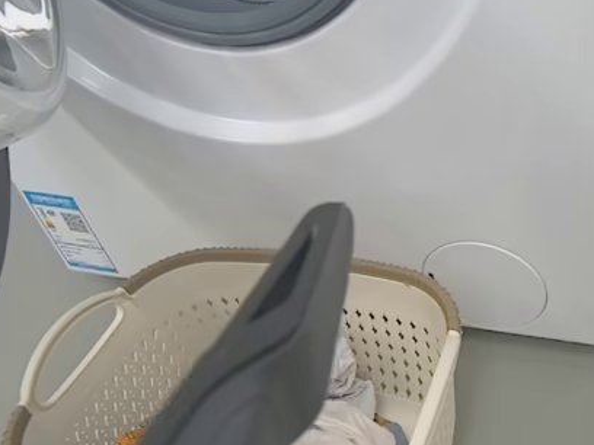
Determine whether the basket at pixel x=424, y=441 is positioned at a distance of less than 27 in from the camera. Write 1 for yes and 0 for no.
1
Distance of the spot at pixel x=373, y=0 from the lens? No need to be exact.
I'd say 46 cm.
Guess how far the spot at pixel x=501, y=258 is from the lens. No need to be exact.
That's 54 cm.
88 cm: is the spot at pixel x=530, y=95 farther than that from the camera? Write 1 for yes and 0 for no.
0
